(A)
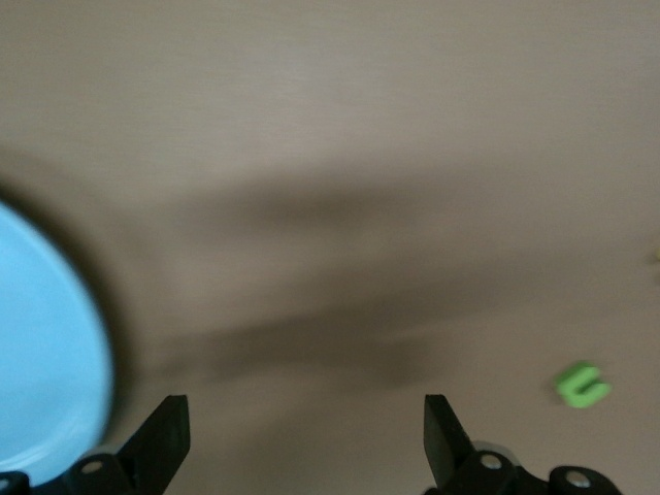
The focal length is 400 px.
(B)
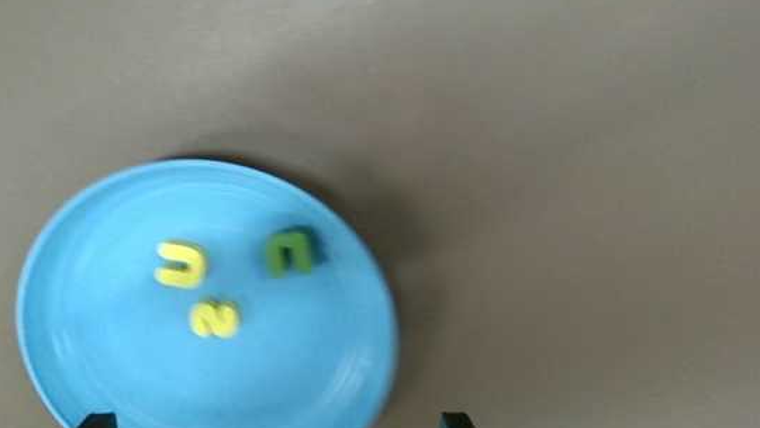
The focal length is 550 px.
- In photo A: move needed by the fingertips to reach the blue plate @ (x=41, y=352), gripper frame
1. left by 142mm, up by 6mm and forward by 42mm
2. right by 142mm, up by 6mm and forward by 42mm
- 1
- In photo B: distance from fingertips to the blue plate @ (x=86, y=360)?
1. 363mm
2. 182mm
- 2
